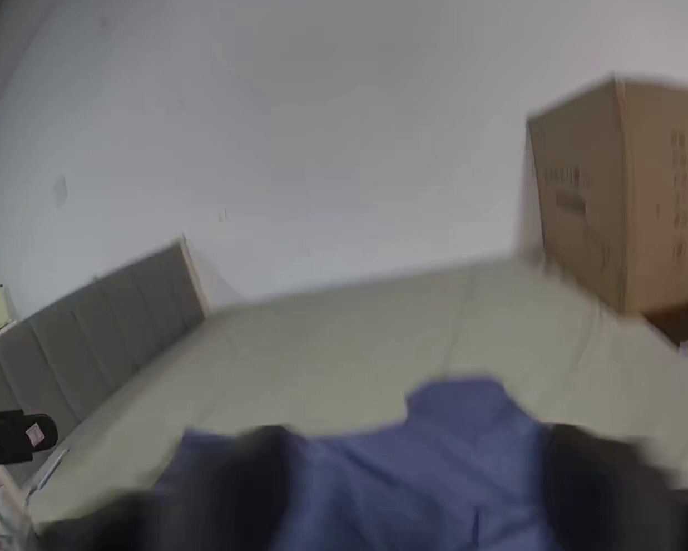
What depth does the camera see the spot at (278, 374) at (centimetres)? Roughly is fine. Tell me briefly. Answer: Around 75 cm.
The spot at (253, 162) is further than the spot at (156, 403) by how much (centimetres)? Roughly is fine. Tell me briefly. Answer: Approximately 45 cm.
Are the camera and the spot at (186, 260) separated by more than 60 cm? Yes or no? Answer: Yes.
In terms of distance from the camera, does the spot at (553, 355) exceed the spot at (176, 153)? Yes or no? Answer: No.
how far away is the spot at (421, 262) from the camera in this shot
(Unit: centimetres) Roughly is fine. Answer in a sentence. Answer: Its depth is about 118 cm.
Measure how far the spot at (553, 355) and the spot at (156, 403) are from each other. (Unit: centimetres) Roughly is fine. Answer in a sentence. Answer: It's about 100 cm.
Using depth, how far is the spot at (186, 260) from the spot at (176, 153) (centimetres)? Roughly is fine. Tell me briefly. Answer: Approximately 49 cm.
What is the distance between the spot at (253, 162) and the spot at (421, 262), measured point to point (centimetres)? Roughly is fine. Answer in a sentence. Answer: It comes to 78 cm.
